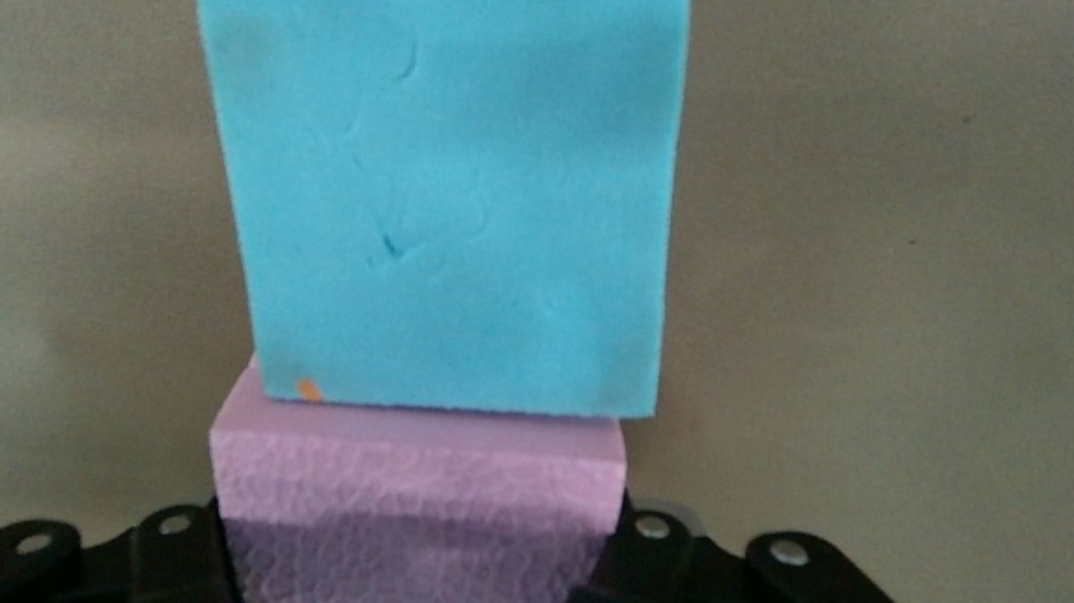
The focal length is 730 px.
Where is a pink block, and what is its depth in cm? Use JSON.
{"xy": [417, 523], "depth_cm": 10.0}
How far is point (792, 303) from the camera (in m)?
0.158
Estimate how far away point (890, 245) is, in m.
0.150
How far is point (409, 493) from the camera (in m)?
0.098
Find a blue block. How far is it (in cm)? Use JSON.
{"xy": [445, 193], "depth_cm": 8.5}
